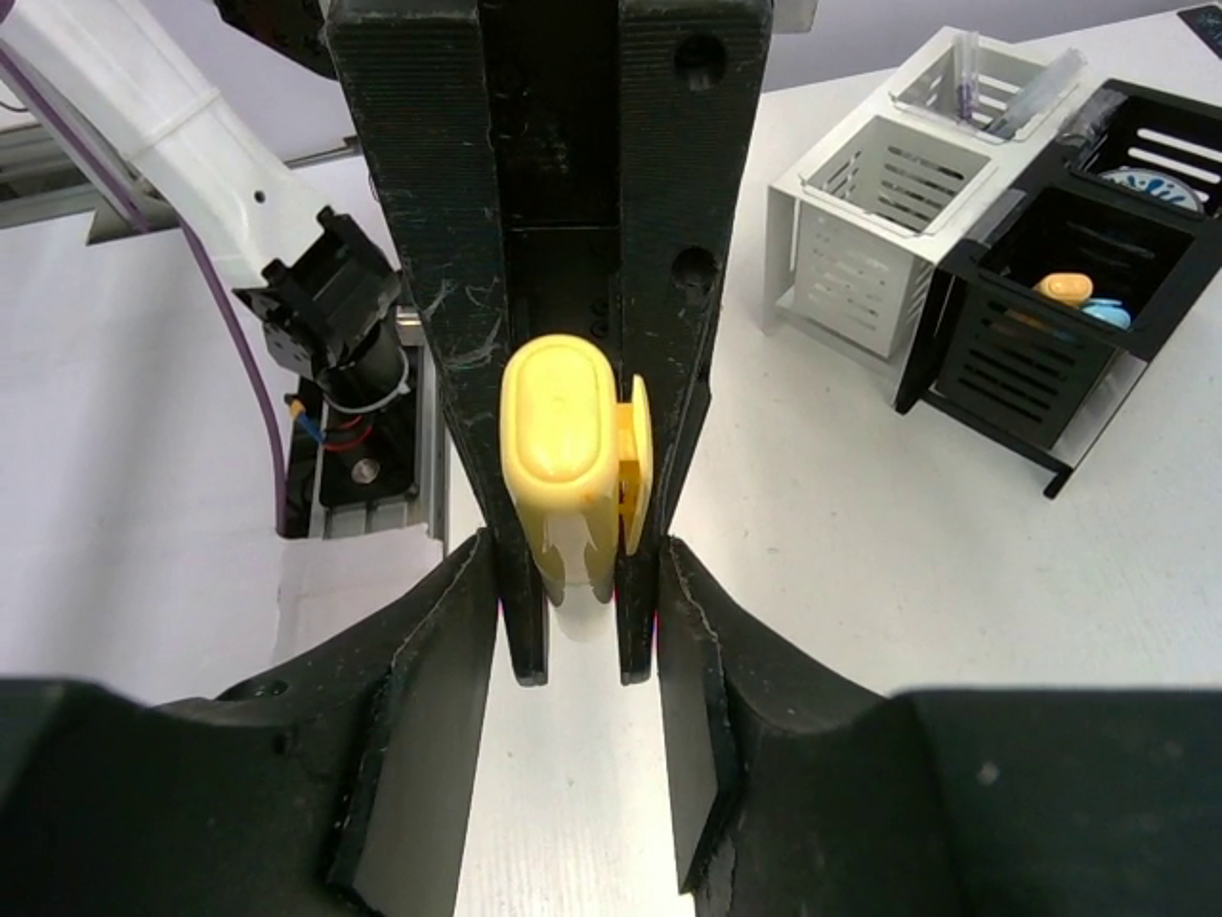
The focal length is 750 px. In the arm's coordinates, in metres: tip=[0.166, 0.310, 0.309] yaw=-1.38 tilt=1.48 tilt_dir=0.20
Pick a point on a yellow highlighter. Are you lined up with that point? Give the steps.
Yellow highlighter: at (575, 447)
Spot straight below the gripper: (671, 809)
Error right in the picture ≈ 0.011 m, after correcting for the viewing angle (in raw pixels, the point is left of the landing spot)
Error up in the picture ≈ -0.019 m, after correcting for the viewing angle (in raw pixels, the point is above the landing spot)
Picture right, in the arm's axes = (cos(yaw), sin(yaw)) = (cos(-1.38), sin(-1.38)) = (0.190, -0.982)
Picture up, in the arm's axes = (-sin(yaw), cos(yaw)) = (0.982, 0.190)
Move = error right × picture right + error up × picture up = 0.011 × (0.190, -0.982) + (-0.019) × (0.982, 0.190) = (-0.017, -0.014) m
Target = tip + move = (0.166, 0.310) + (-0.017, -0.014) = (0.149, 0.296) m
Distance to move = √((-0.017)² + (-0.014)²) = 0.022 m
Lined up (within 0.02 m)? 0.022 ≥ 0.02, so no
